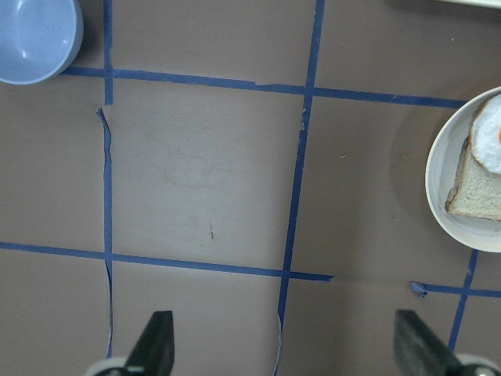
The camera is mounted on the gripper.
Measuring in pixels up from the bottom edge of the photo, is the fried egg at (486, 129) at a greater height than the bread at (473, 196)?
yes
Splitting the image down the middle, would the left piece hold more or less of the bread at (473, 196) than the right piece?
less
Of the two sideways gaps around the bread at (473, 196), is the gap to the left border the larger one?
yes
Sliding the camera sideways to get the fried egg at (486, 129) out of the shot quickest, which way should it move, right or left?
left
